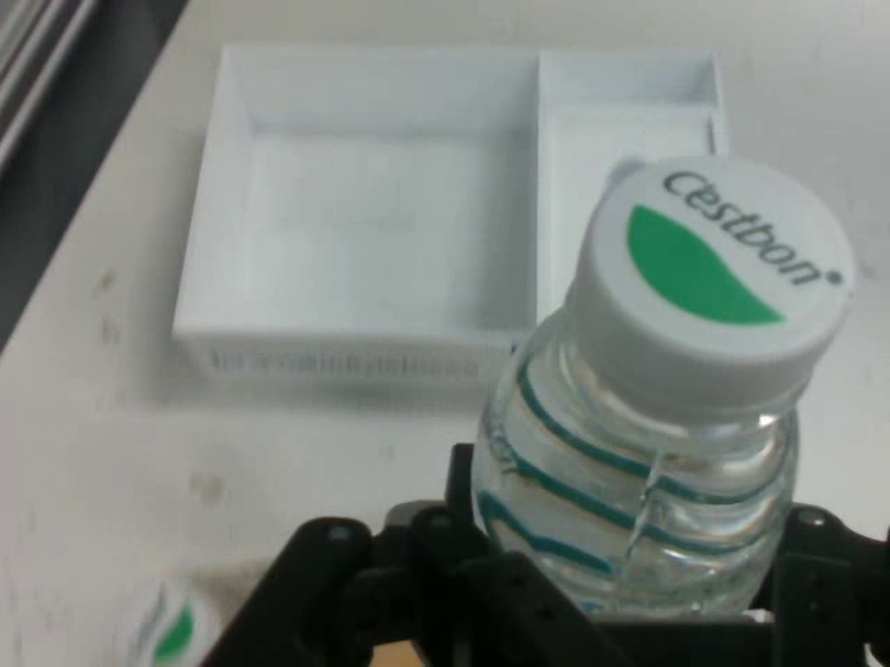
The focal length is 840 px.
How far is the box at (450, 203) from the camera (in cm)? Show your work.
True span ≈ 20.6 cm
Endpoints: (444, 392), (455, 48)
Span in the image = sqrt((455 - 444)^2 + (392 - 48)^2) = 344 px
Distance = focal length * true span / span in the image = 840 * 20.6 / 344 = 50.3 cm
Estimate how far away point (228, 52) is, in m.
0.514
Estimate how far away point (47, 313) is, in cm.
51.8
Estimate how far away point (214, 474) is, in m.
0.475
